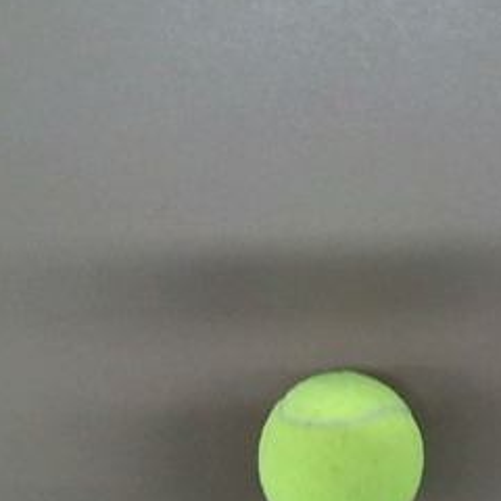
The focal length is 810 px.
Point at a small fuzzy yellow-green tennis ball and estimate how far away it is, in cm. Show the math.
Pixel: (341, 441)
Edges: (259, 459), (422, 459)
Apparent size = 422 − 259 = 163 px
Physical size ≈ 5.1 cm
Depth = focal length × physical size / apparent size = 810 × 5.1 / 163 = 25.3 cm
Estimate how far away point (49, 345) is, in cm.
28.0
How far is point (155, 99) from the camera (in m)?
0.264
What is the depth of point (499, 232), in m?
0.272
